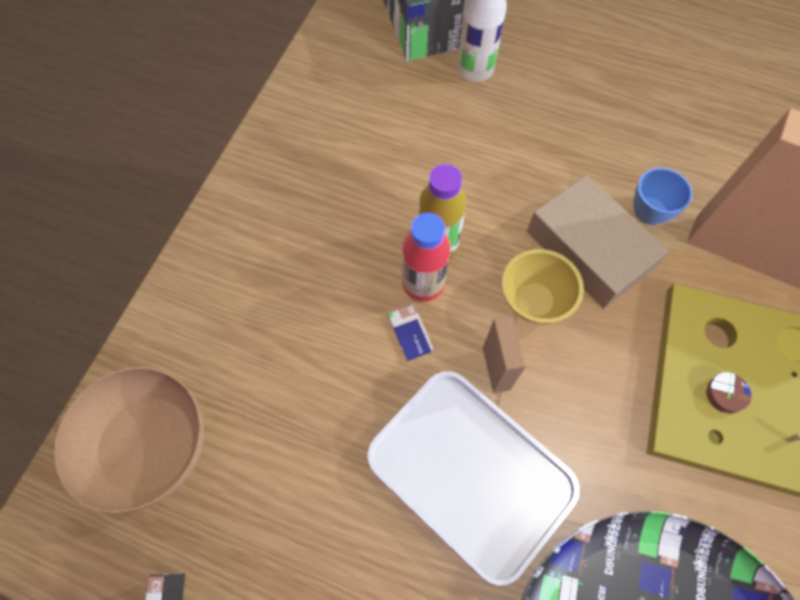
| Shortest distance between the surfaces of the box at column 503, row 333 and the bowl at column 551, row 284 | 2.5 centimetres |
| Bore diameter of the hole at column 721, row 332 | 3.3 centimetres |
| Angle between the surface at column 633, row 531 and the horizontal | 24 deg |
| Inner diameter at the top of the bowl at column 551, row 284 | 7.3 centimetres |
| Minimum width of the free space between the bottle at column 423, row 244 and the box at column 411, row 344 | 0.7 centimetres |
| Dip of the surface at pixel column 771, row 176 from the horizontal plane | 90 deg |
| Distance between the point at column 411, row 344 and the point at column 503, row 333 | 11.2 centimetres |
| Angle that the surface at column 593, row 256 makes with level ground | 0 deg |
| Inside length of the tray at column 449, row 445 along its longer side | 16.5 centimetres |
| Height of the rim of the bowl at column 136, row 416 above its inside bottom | 4.0 centimetres |
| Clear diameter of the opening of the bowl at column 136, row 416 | 12.6 centimetres |
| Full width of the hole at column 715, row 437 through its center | 1.4 centimetres |
